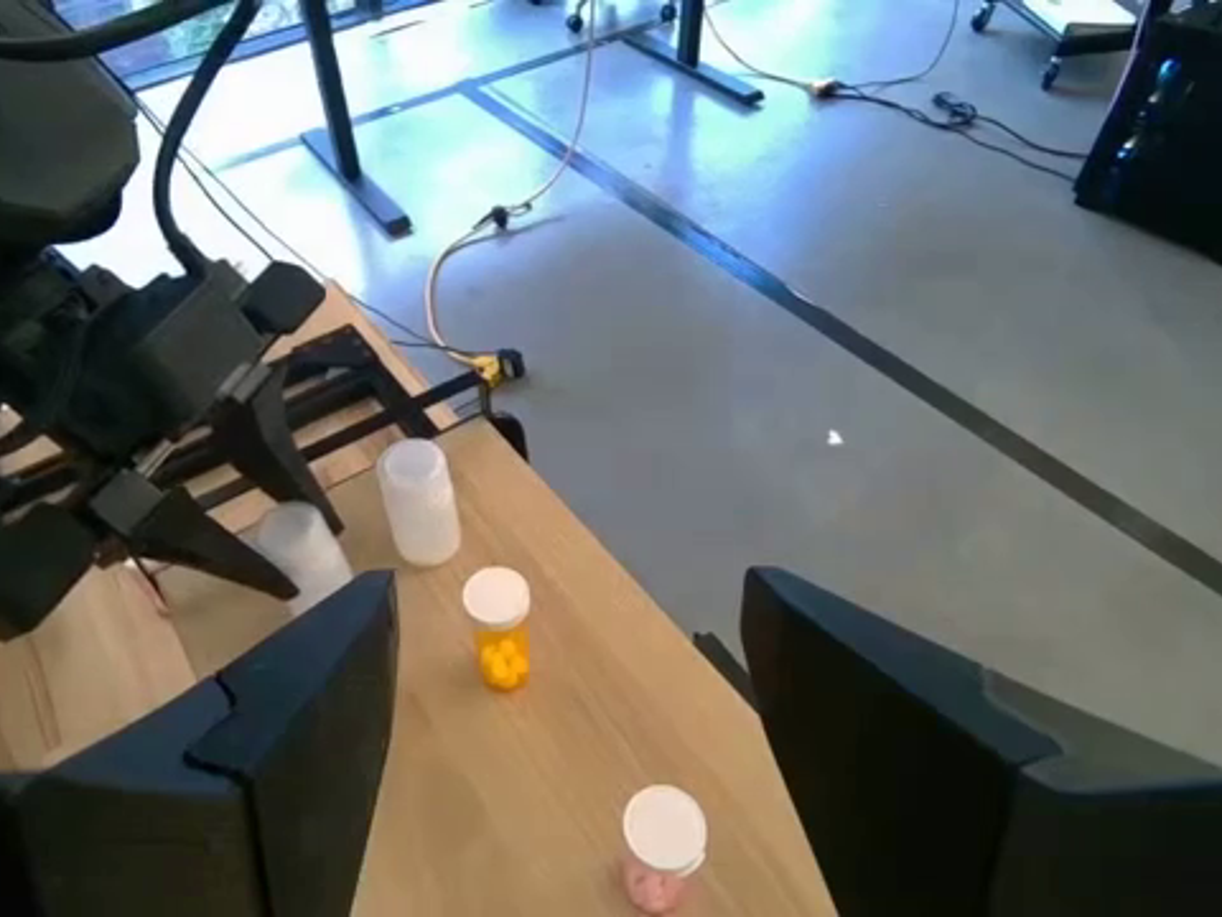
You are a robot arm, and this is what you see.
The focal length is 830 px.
Tell me the move, in the camera's own directions (left/right, up/down, forward/back), that brings the yellow bottle located at (497, 587) to where the cap located at (668, 831) is. -> 54 millimetres right, 67 millimetres down and 66 millimetres back
Suppose the fingers open to 13 millimetres. Is the cap located at (668, 831) too wide to slip between them? Reply YES or NO. -> YES
